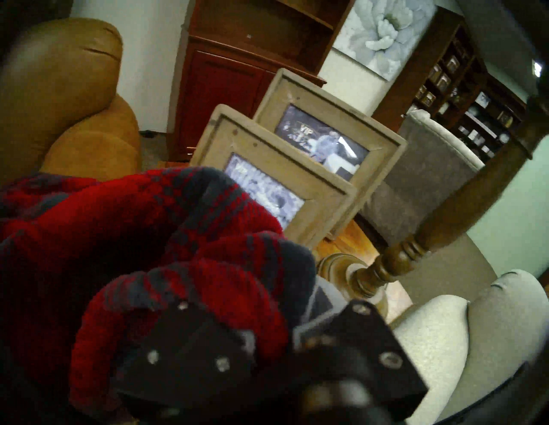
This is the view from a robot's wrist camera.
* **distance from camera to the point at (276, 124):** 55.4 centimetres
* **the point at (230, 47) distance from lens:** 98.4 centimetres
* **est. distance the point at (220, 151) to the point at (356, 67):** 207.8 centimetres
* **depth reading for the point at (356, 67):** 180.7 centimetres
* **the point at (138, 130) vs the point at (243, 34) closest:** the point at (138, 130)
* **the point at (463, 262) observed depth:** 224.9 centimetres
